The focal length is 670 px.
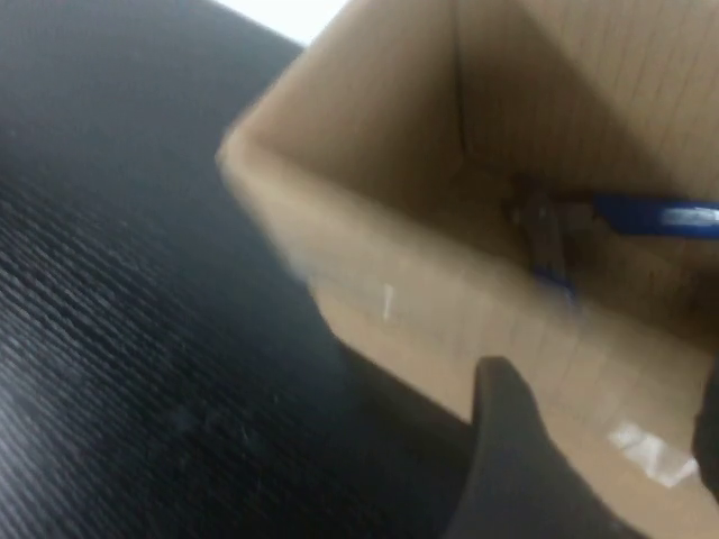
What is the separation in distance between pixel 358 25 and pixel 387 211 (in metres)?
0.086

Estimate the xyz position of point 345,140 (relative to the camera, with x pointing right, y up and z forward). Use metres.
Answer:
(-0.001, 0.043, 0.215)

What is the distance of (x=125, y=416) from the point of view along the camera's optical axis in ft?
0.920

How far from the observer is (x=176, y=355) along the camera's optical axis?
0.290 m

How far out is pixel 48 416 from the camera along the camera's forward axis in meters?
0.285

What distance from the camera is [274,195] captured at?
0.176m

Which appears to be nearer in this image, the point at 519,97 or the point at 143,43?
the point at 519,97

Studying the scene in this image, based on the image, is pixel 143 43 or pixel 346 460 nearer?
pixel 346 460

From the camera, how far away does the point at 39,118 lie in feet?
1.195

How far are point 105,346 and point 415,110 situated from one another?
0.548ft

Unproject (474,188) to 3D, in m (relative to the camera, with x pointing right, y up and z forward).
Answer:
(0.057, 0.040, 0.307)

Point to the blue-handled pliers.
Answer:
[612, 222]

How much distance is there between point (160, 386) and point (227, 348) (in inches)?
1.25

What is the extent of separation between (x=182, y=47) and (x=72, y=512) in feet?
0.810

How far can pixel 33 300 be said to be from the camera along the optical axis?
312 millimetres

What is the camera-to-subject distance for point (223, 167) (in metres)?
0.335

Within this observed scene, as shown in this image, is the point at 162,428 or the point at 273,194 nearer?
the point at 273,194

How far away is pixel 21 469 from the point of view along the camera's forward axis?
275 millimetres
